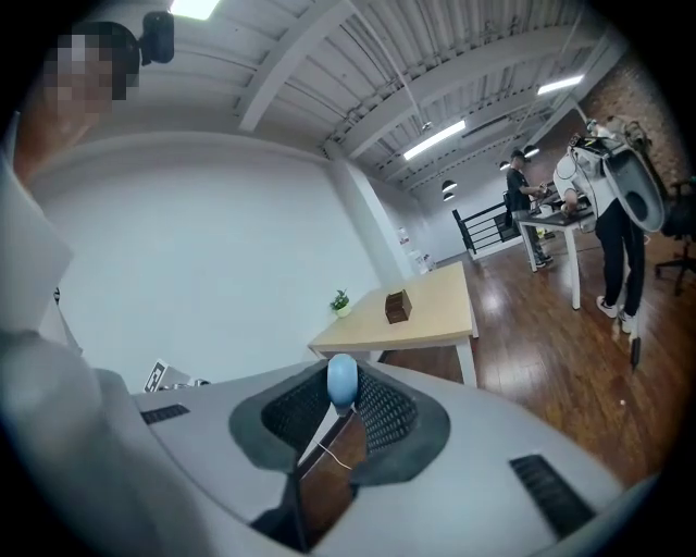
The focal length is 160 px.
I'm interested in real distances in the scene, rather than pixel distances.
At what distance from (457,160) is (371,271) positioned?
177.30 inches

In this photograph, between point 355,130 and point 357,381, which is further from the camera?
point 355,130

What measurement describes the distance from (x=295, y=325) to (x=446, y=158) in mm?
5553

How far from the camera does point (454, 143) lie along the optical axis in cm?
286.0

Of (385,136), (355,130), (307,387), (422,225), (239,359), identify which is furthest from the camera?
(422,225)

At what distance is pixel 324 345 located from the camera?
97.7 cm

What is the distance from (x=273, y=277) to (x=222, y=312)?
1.321 ft

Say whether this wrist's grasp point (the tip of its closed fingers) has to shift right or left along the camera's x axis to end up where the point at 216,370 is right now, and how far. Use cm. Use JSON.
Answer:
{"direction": "left", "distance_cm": 67.0}

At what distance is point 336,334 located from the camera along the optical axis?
3.429ft

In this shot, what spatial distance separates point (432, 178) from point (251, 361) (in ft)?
20.151

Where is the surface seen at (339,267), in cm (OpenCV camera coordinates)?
(-6.9, -11.5, 160.9)

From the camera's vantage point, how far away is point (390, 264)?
2099mm

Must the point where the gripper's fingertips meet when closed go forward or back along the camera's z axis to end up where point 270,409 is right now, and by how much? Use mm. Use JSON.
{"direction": "back", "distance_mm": 55}

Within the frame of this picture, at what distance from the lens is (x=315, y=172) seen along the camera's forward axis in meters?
1.834

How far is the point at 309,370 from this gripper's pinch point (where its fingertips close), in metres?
0.022

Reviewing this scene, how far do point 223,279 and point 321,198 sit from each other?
1.364 m

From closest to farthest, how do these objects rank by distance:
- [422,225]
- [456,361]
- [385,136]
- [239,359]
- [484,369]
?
[239,359] → [484,369] → [456,361] → [385,136] → [422,225]

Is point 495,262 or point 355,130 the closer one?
point 355,130

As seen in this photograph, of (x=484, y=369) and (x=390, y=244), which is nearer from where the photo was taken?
(x=484, y=369)

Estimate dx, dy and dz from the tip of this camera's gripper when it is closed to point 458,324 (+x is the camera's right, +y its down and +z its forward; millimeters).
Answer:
(412, 114, 413)

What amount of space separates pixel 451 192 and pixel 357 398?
19.906 feet

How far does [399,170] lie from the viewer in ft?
10.914

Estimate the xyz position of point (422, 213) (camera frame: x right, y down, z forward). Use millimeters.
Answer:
(2504, -2155, 4956)

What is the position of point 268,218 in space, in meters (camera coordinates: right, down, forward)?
(-0.617, -0.476, 1.175)

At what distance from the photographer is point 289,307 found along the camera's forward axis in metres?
1.103

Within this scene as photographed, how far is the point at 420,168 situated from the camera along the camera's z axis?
389.0cm

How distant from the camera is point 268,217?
3.867ft
